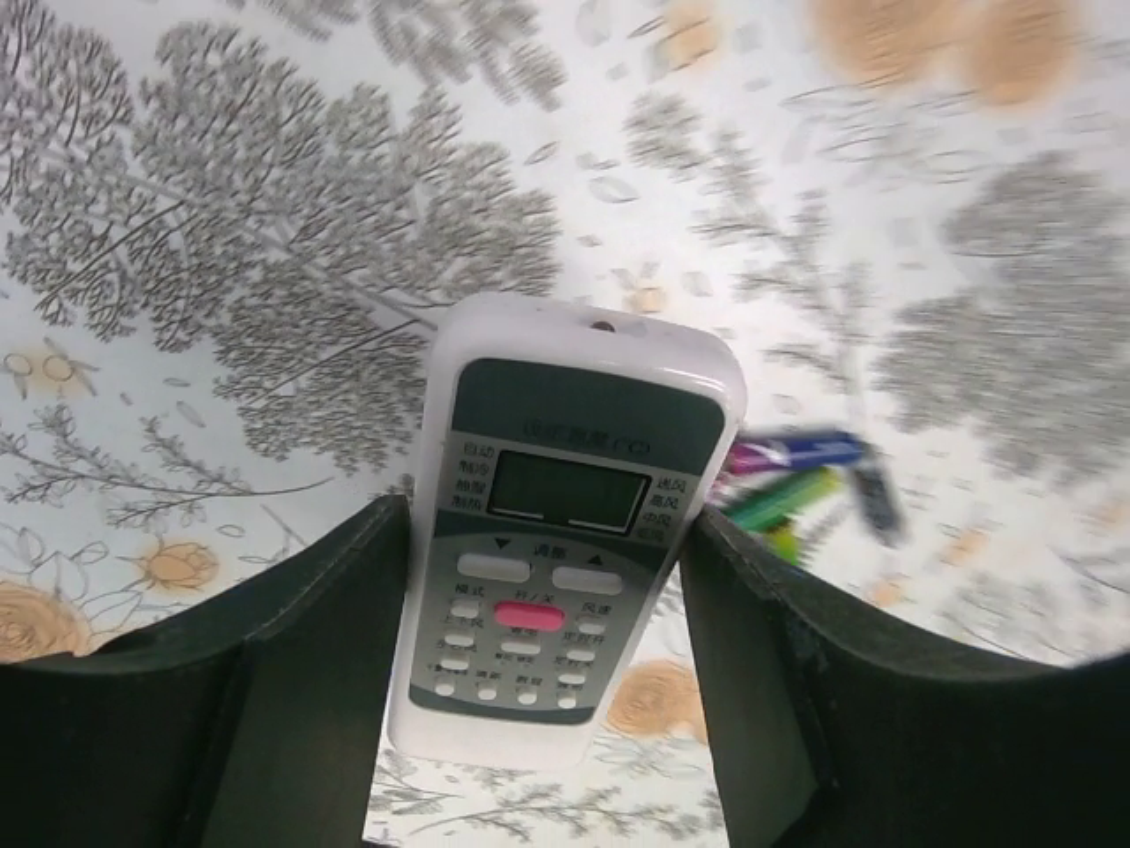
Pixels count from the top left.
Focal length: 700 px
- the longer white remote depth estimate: 11.4cm
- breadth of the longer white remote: 5.1cm
